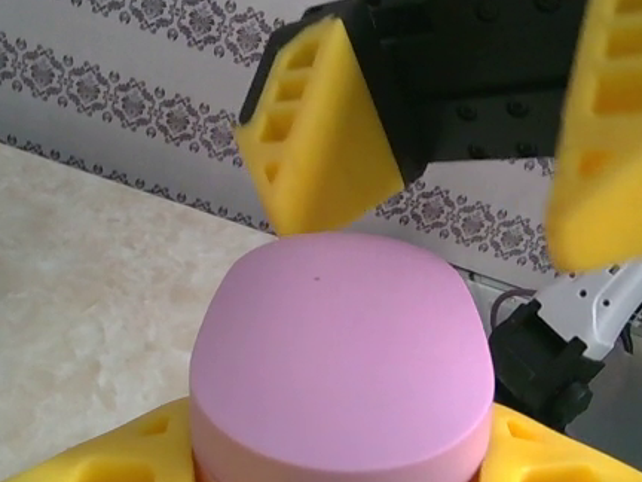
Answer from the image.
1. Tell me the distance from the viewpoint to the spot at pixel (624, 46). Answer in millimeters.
Roughly 110 mm.
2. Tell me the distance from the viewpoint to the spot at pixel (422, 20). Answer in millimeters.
Roughly 179 mm.
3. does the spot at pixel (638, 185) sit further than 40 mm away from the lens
Yes.
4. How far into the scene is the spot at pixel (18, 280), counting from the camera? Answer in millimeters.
Roughly 534 mm.
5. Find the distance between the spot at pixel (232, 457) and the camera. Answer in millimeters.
Roughly 65 mm.
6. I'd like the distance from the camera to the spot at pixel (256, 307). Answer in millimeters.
Roughly 83 mm.
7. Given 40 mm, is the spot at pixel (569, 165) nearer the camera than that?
No.
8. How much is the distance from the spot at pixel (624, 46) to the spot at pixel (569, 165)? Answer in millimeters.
Roughly 29 mm.
